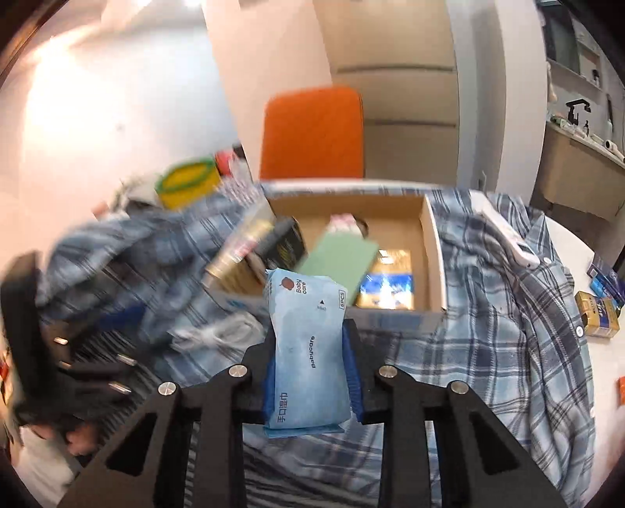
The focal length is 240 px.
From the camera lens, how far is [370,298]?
215 mm

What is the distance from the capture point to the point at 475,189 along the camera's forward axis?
1193mm

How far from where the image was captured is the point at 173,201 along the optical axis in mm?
411

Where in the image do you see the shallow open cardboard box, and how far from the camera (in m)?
(431, 250), 0.237 m

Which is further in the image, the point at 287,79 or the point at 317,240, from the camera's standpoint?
the point at 287,79

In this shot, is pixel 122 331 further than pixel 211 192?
No

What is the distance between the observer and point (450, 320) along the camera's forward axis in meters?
0.199

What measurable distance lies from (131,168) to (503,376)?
287.9 centimetres

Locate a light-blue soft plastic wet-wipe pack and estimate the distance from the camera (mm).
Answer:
[307, 347], 100 mm

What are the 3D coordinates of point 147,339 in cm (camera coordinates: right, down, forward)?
(-21.0, 9.6, 24.0)

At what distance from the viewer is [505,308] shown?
0.183 meters

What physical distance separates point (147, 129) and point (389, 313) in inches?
113.47

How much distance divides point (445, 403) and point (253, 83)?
1792 millimetres

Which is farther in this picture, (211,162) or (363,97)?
(363,97)

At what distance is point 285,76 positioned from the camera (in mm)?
1176

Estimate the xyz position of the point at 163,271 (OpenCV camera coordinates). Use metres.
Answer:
(-0.216, 0.011, 0.299)

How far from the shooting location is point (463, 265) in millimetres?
235

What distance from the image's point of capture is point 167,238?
29.6cm

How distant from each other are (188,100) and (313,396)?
10.771ft
